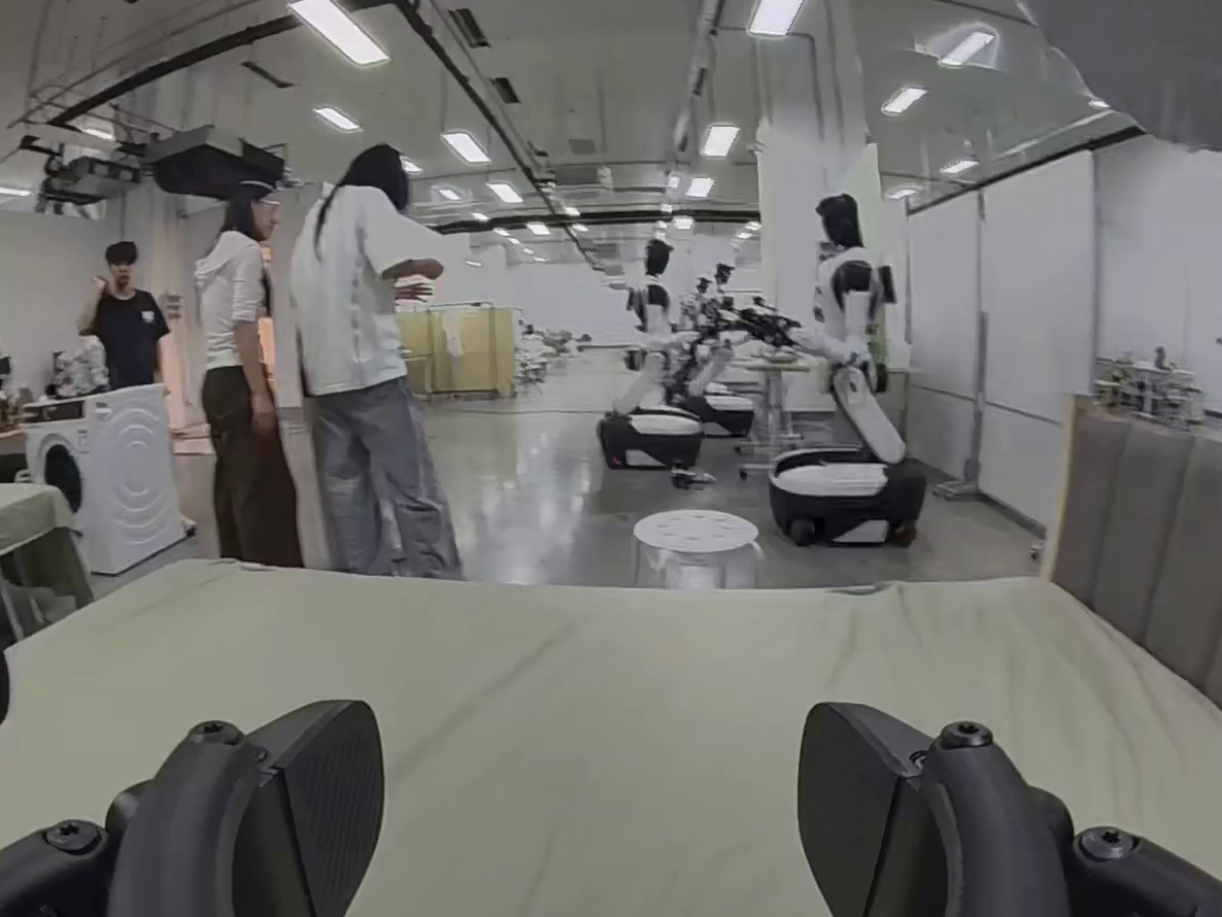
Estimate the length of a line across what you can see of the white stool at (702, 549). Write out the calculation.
True size ≈ 29.9 cm
Endpoints: (635, 549), (759, 549)
Size in pixels = 759 − 635 = 124 px
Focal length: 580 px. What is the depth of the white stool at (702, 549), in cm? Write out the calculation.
Depth = focal length × true size / size in pixels = 580 × 29.9 / 124 = 139.9 cm
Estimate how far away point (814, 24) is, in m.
4.811
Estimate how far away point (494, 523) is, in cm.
296.4
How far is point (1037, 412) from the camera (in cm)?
231.7
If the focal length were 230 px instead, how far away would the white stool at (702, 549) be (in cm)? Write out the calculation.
Depth = focal length × true size / size in pixels = 230 × 29.9 / 124 = 55.5 cm
